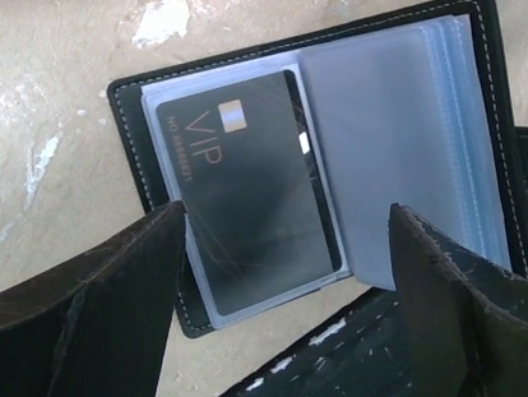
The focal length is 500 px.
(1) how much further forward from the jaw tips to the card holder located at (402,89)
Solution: 3.3 cm.
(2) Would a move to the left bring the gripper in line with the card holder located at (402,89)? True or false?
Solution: False
